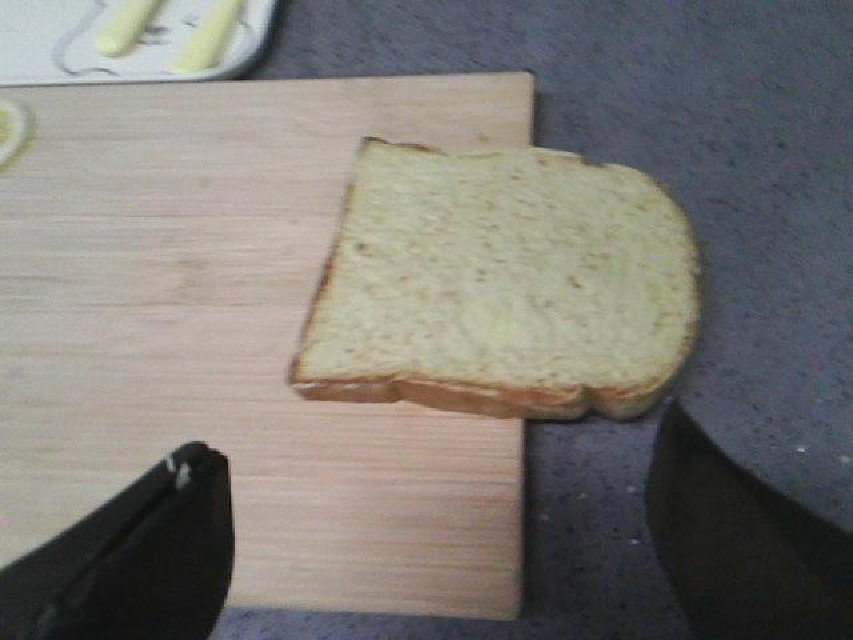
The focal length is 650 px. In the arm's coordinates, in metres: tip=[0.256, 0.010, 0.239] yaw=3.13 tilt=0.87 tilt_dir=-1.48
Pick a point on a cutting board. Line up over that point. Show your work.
Cutting board: at (169, 212)
Spot straight below the gripper: (482, 571)
Gap right in the picture ≈ -0.132 m
Gap up in the picture ≈ 0.154 m
Picture right, in the arm's axes = (cos(yaw), sin(yaw)) = (cos(3.13), sin(3.13)) = (-1.000, 0.012)
Picture up, in the arm's axes = (-sin(yaw), cos(yaw)) = (-0.012, -1.000)
Move = gap right × picture right + gap up × picture up = -0.132 × (-1.000, 0.012) + 0.154 × (-0.012, -1.000) = (0.130, -0.156) m
Target = tip + move = (0.256, 0.010) + (0.130, -0.156) = (0.386, -0.146) m
Length of the move = √(0.130² + (-0.156)²) = 0.203 m
Already lined up (within 0.02 m)? 0.203 ≥ 0.02, so no
